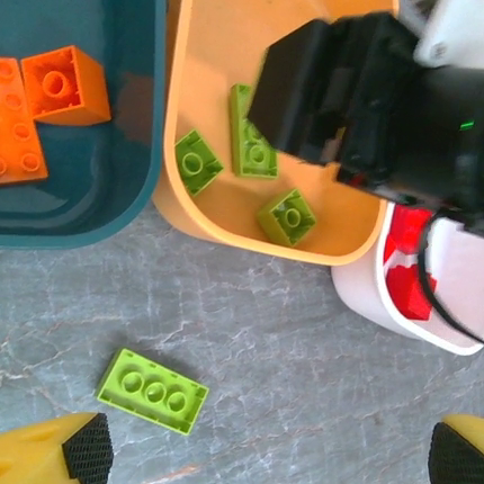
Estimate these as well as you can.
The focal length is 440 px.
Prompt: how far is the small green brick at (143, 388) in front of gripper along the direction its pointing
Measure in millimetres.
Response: 138 mm.

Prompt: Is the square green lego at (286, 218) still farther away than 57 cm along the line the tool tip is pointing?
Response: Nope.

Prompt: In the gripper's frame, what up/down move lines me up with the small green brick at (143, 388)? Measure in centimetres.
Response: Down by 10.8 cm.

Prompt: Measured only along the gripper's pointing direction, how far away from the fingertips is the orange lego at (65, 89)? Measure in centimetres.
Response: 17.9 cm.

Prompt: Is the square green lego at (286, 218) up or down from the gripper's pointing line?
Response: Down.

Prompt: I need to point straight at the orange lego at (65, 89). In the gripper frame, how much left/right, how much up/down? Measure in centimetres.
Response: Left by 10.9 cm, up by 5.7 cm.

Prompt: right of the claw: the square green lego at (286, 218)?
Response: Yep.

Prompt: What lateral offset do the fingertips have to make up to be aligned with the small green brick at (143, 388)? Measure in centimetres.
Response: Left by 7.6 cm.

